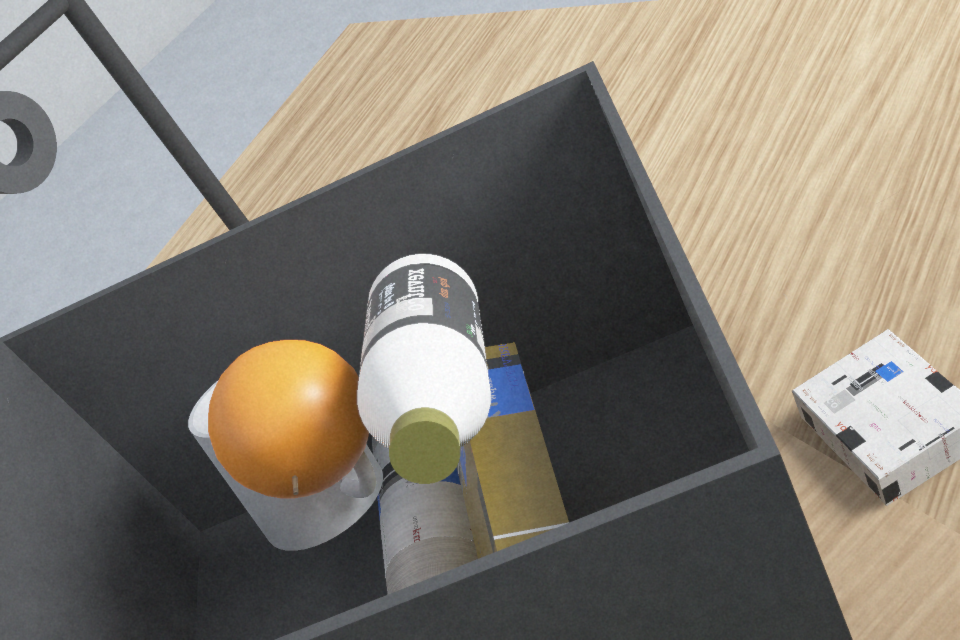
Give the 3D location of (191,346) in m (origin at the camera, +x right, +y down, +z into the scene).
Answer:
(-0.183, 0.017, 0.709)

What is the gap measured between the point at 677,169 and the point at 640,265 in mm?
194

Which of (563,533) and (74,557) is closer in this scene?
(563,533)

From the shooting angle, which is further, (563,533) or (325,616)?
(325,616)

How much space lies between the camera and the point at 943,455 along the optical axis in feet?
2.00

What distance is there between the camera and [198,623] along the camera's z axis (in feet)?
2.50

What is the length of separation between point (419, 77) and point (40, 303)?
2173 millimetres

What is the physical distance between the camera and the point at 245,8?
12.499 ft

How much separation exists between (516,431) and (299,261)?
0.18 m

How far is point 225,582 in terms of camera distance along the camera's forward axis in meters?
0.78

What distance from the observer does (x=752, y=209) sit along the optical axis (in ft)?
2.69

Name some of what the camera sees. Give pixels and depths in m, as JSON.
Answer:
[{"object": "box", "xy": [885, 415], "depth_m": 0.624}]

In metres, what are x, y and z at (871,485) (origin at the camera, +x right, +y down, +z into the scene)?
(0.217, 0.092, 0.620)

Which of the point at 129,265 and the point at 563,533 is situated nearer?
the point at 563,533

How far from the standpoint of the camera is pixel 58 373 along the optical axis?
707 mm

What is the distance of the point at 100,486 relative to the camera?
0.72 metres

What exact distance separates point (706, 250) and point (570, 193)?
0.18 metres

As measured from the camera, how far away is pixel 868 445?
61.5 centimetres
